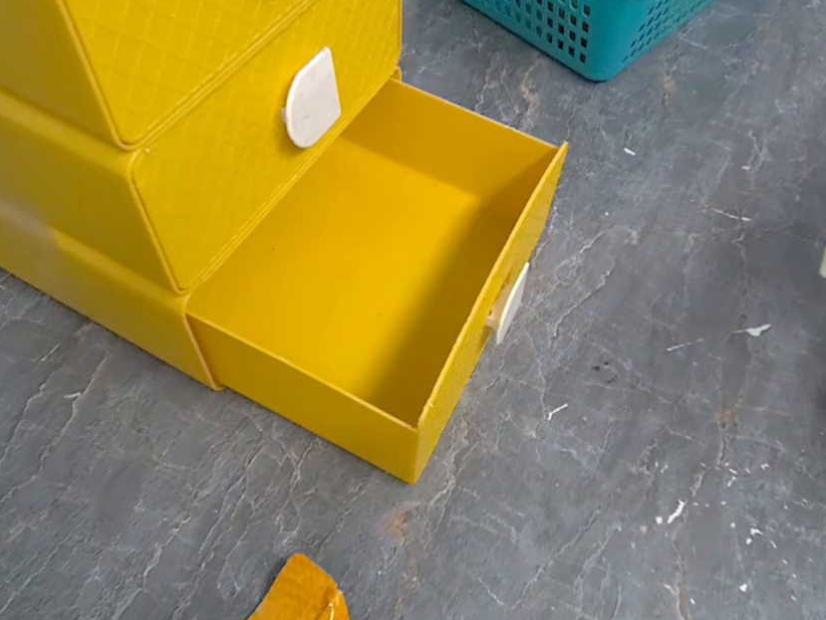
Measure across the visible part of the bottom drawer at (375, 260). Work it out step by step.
Actual size ≈ 19.4 cm
Edges: (294, 419), (455, 106)
Size in pixels = √((455 − 294)² + (419 − 106)²) = 352 px
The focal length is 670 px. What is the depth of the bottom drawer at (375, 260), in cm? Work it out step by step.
Depth = focal length × actual size ÷ size in pixels = 670 × 19.4 ÷ 352 = 36.9 cm
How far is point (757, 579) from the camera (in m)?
0.314
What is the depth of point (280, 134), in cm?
30.0
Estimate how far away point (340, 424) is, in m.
0.305
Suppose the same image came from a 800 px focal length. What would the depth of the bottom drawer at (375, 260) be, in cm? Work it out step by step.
Depth = focal length × actual size ÷ size in pixels = 800 × 19.4 ÷ 352 = 44.1 cm
